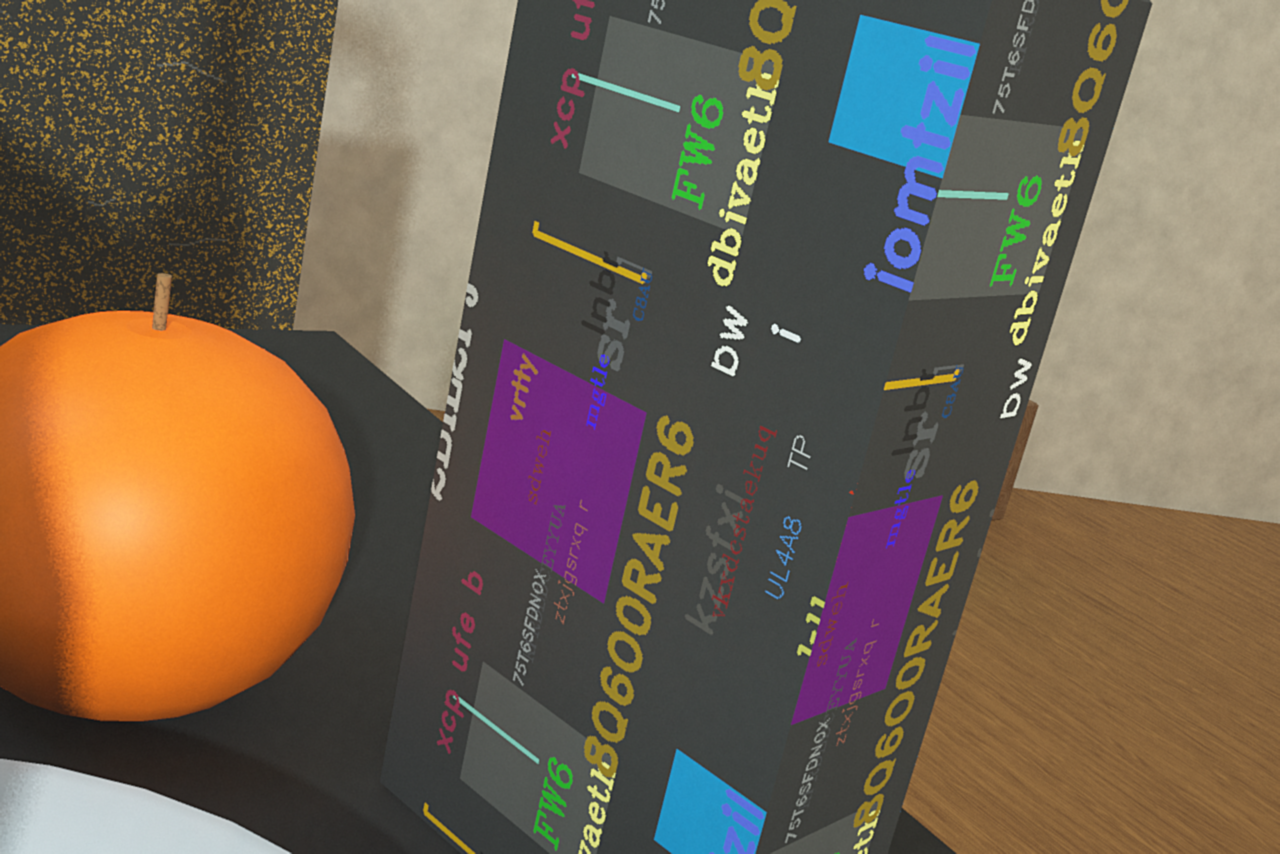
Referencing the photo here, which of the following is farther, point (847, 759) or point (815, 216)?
point (847, 759)

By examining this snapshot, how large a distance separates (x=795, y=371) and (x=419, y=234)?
242.3cm

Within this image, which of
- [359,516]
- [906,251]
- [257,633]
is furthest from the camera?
[359,516]

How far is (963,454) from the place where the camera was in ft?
0.696

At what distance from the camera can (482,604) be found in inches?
9.88

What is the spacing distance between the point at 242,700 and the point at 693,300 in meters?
0.142

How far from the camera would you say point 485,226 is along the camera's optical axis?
0.241m

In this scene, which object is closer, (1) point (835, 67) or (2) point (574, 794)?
(1) point (835, 67)

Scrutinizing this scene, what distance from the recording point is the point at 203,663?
0.256 meters

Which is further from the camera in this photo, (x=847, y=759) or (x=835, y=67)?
(x=847, y=759)

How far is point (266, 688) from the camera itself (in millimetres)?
301

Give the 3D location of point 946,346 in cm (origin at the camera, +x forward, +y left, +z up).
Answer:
(19.7, -4.1, 1.1)

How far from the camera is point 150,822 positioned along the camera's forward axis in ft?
0.731

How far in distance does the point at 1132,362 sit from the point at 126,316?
2.858 meters

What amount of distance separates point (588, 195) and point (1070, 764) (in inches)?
72.64

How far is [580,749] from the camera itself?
237 mm

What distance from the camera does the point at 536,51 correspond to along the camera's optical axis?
229 millimetres

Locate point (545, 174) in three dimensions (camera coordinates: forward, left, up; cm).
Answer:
(23.0, 1.5, 4.0)

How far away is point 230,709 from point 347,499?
0.165 ft

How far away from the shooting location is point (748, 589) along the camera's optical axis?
20.9 centimetres

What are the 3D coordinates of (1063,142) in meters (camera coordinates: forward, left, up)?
(0.199, -0.058, 0.039)

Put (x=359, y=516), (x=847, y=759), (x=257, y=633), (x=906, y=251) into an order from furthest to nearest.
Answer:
(x=359, y=516), (x=257, y=633), (x=847, y=759), (x=906, y=251)

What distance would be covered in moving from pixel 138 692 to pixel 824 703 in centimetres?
12.3
